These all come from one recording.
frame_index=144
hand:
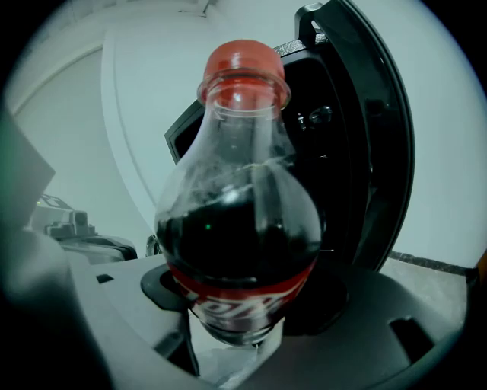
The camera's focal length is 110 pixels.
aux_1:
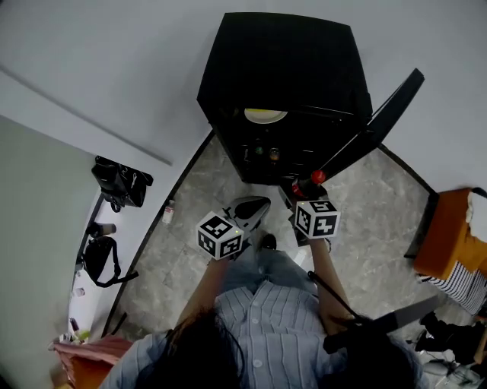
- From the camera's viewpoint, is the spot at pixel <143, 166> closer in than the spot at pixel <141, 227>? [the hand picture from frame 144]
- Yep.
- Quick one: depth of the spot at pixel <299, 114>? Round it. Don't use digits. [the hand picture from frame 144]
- Sixteen centimetres.
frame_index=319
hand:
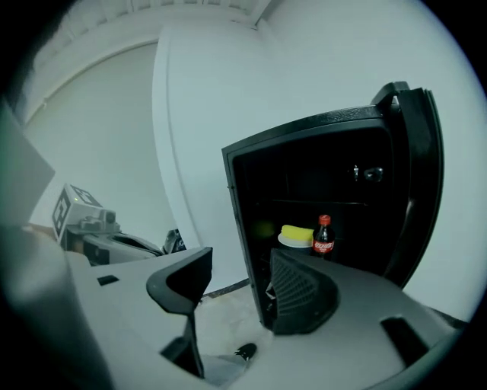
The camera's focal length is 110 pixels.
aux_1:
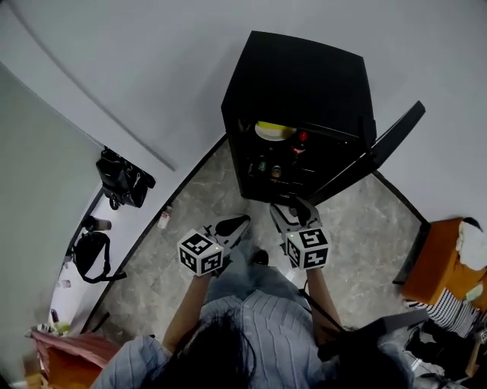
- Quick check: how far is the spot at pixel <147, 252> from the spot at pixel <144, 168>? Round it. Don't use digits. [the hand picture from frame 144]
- Sixty-three centimetres.
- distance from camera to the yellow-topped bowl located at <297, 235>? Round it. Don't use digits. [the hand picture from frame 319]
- Forty-two centimetres.
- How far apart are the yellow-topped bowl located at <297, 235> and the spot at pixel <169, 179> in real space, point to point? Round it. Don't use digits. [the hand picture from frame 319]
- Seventy-one centimetres.
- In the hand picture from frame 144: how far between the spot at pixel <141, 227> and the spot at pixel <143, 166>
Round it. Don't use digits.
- Fifty centimetres.
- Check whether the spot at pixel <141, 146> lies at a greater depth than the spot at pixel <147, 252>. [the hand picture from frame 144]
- Nope.
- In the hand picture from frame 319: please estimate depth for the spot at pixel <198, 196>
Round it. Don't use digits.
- Sixty-six centimetres.
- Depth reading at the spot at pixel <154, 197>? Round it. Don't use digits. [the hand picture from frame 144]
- Fifty-five centimetres.
